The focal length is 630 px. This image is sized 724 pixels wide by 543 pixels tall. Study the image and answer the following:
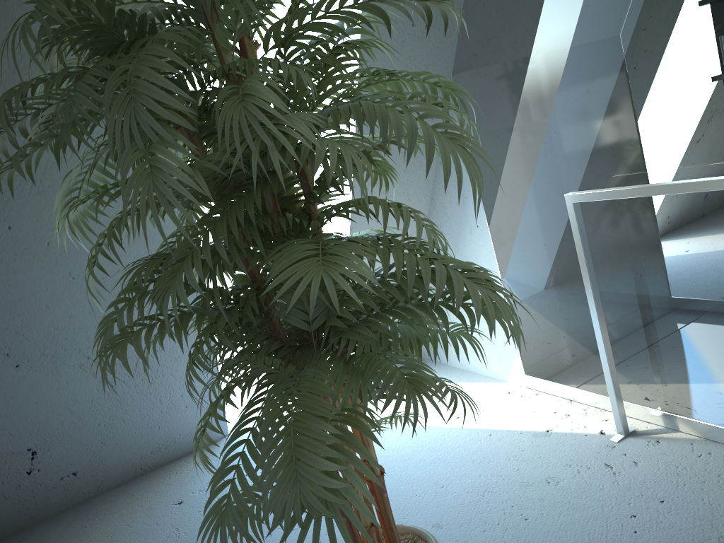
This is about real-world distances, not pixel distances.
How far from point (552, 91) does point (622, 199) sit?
0.43 m

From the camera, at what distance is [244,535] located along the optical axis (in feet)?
3.58

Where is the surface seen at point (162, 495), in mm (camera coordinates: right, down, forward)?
(-865, 969, 2715)

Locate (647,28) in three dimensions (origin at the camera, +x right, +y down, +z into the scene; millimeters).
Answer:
(787, -670, 1729)

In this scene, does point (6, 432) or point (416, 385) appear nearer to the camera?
point (416, 385)

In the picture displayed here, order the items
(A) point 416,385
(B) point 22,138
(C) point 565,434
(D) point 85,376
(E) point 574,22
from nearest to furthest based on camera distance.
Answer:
(A) point 416,385, (B) point 22,138, (E) point 574,22, (C) point 565,434, (D) point 85,376

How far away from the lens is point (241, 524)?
1.10 metres

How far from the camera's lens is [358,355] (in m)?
1.17

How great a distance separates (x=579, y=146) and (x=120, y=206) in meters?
1.52

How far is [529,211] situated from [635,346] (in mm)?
611

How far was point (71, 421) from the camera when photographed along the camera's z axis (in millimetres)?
2530

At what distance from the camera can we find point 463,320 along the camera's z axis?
1.09 m

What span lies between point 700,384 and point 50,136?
6.28 feet

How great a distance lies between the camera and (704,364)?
1.92 m

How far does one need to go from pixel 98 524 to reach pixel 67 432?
0.42 metres

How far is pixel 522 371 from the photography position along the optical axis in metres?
2.74

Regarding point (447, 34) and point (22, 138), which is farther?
point (447, 34)

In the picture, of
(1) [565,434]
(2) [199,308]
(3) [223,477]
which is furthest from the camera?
(1) [565,434]

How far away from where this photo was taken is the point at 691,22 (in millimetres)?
1619

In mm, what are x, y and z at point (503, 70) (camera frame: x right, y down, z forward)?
(506, -722, 2249)

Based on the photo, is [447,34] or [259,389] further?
[447,34]

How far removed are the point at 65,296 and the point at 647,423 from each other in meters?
2.07

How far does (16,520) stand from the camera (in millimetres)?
2711
